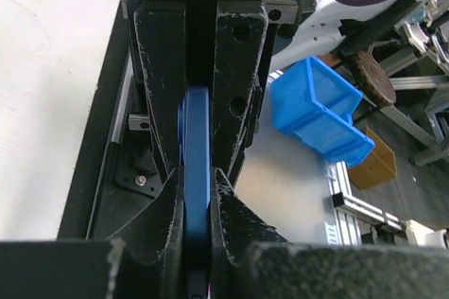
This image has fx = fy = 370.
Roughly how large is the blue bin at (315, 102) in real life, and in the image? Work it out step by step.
Physical size ~ 24.8 cm
Edge pixels: (277, 78), (371, 150)
Apparent size = sqrt((371 - 277)**2 + (150 - 78)**2) = 118 px
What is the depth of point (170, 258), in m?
0.065
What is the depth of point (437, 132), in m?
3.678
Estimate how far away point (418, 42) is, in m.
2.271
